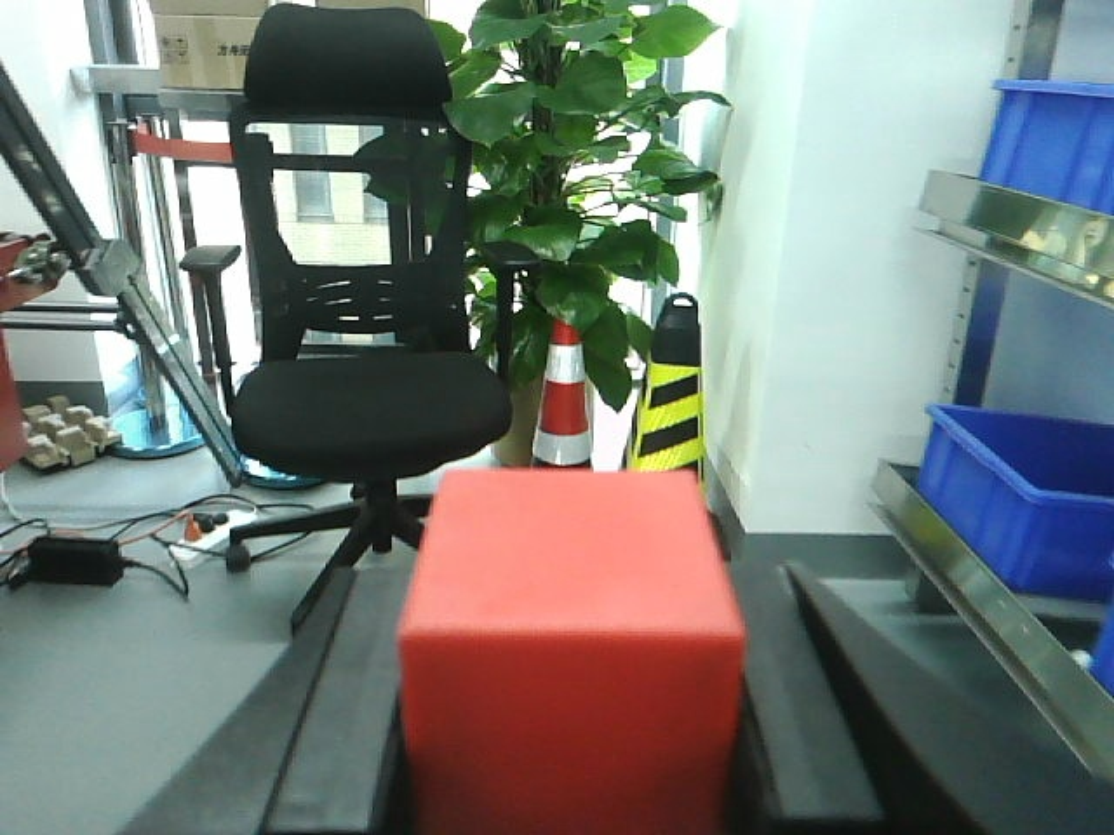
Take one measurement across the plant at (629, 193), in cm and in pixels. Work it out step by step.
Real span: about 59.1 cm
Endpoints: (472, 215), (717, 182)
Span in the image = sqrt((717 - 472)^2 + (215 - 182)^2) = 247 px
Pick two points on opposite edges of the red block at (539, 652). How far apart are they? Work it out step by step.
Real span: about 2.9 cm
Endpoints: (401, 652), (742, 652)
Span in the image = 742 - 401 = 341 px
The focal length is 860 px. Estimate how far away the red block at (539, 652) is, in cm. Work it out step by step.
Distance from the camera = focal length * real span / span in the image = 860 * 2.9 / 341 = 7.3 cm
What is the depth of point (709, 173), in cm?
204.9
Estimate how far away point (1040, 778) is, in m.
0.065
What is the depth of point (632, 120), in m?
2.044
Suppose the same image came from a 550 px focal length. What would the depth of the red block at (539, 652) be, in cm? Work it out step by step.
Distance from the camera = focal length * real span / span in the image = 550 * 2.9 / 341 = 4.7 cm
